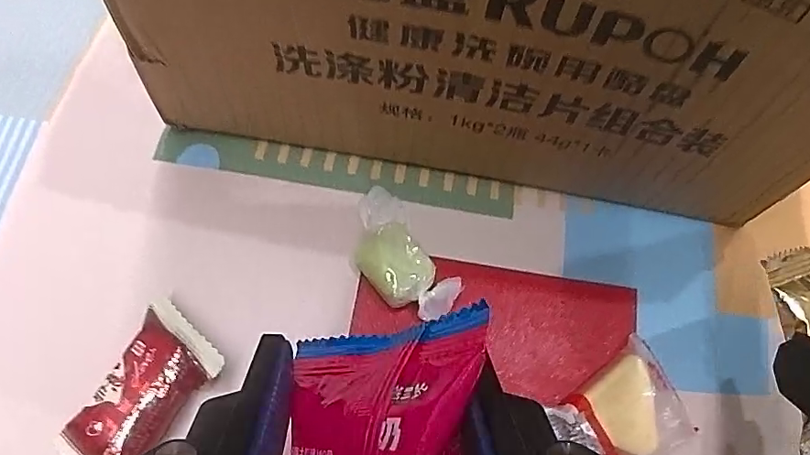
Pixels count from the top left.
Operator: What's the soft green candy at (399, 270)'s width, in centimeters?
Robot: 2.6 cm
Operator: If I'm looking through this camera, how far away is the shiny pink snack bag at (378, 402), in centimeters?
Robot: 9.4 cm
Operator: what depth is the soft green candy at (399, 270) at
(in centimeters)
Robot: 17.4 cm
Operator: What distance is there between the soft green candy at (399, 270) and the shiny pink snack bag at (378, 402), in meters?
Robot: 0.082 m
